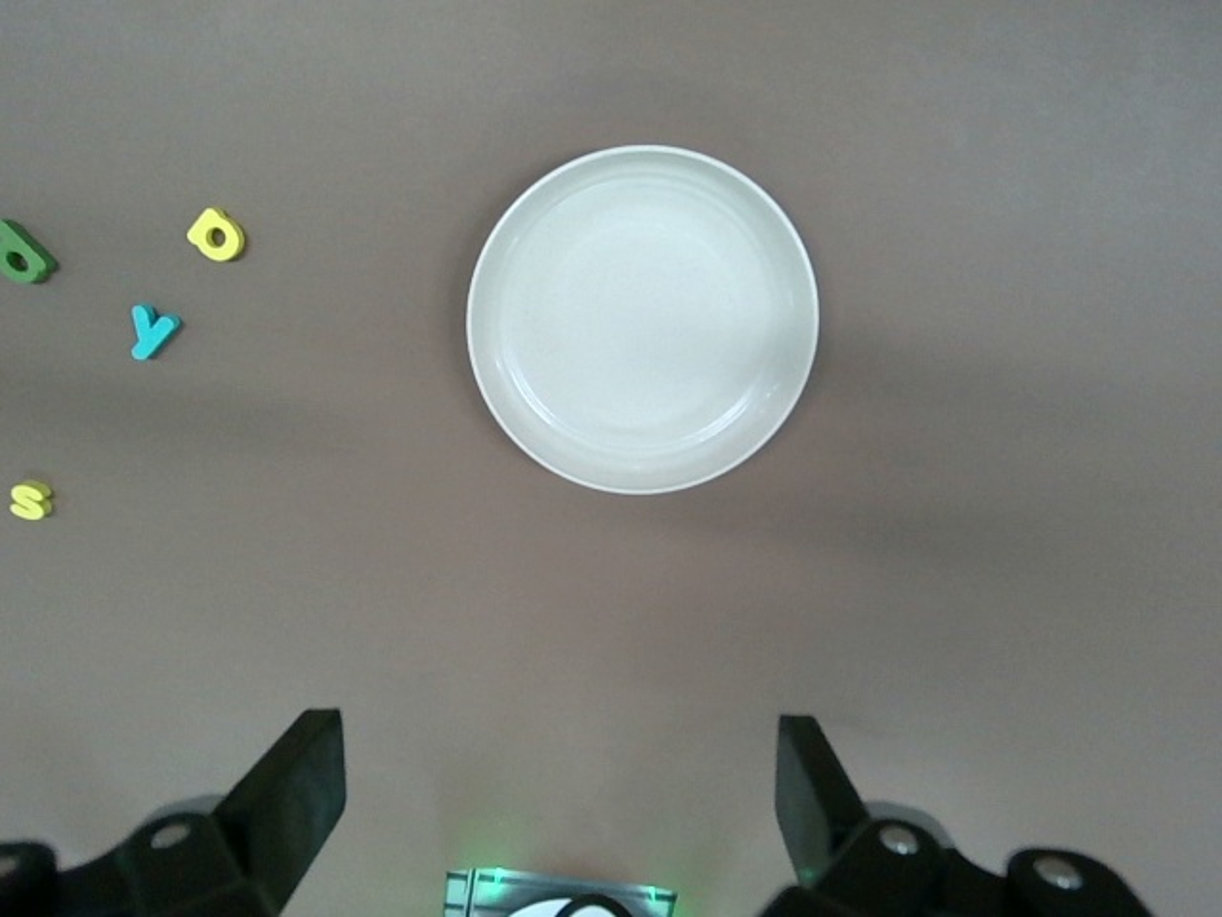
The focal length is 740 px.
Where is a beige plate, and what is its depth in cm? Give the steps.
Position in the image: (644, 318)
Edge pixels: (466, 319), (818, 319)
Size in pixels = 818 - 466 = 352 px
Physical size ≈ 19.7 cm
Depth = focal length * physical size / size in pixels = 740 * 19.7 / 352 = 41.4 cm
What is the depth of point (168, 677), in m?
0.538
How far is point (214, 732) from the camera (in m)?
0.558
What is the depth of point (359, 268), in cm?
42.6
